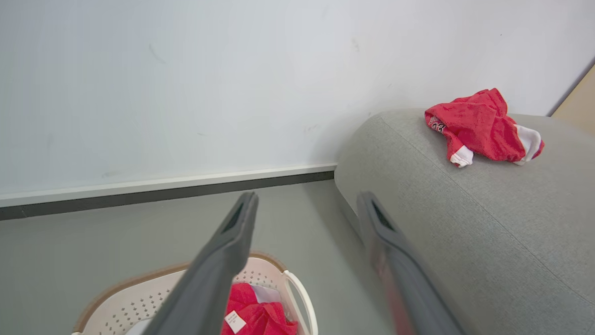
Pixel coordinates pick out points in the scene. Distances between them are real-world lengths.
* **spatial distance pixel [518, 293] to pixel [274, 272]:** 37 centimeters
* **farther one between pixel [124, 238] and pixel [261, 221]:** Pixel [261, 221]
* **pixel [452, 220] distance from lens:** 40 centimeters
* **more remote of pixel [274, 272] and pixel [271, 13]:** Pixel [271, 13]
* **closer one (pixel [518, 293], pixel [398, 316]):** Pixel [398, 316]
